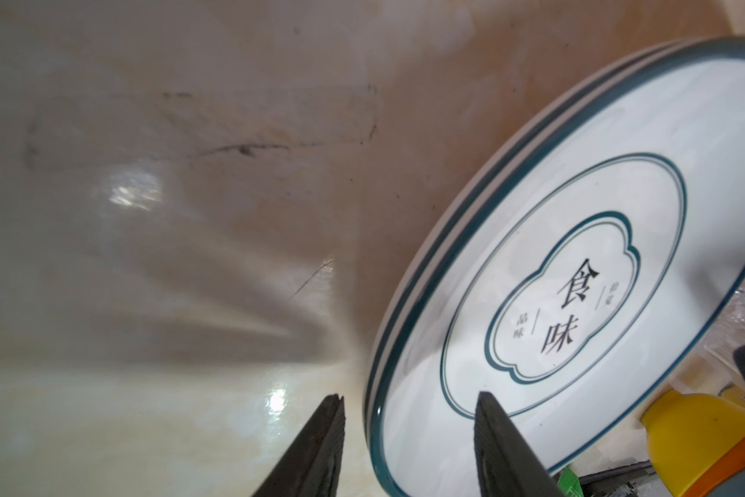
The vertical component of the white plate near (597, 259)'s offset from the gripper axis, in the wrist image, is 27 mm up.
Only counting the approach direction, the white plate near (597, 259) is forward of the fingertip plane by 45 mm.
From the hand's current position, the white plate near (597, 259) is to the right.
